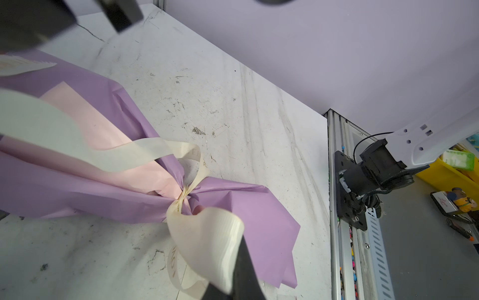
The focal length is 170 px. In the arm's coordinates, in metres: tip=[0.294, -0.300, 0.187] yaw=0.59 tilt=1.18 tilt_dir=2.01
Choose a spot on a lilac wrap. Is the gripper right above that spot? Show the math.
Lilac wrap: pixel (40, 192)
Going straight down, the gripper lands at: (189, 275)
Error right in the picture ≈ -0.147 m
Error up in the picture ≈ 0.048 m
Picture right, in the arm's axes = (cos(yaw), sin(yaw)) = (cos(0.59), sin(0.59)) = (0.831, 0.556)
Picture up, in the arm's axes = (-sin(yaw), cos(yaw)) = (-0.556, 0.831)
Move = error right · picture right + error up · picture up = -0.147 · (0.831, 0.556) + 0.048 · (-0.556, 0.831) = (-0.149, -0.042) m
Target = tip + move = (0.294, -0.300) + (-0.149, -0.042) = (0.145, -0.342) m
Distance to move = √((-0.149)² + (-0.042)²) = 0.155 m
Lined up (within 0.02 m)? 0.155 ≥ 0.02, so no
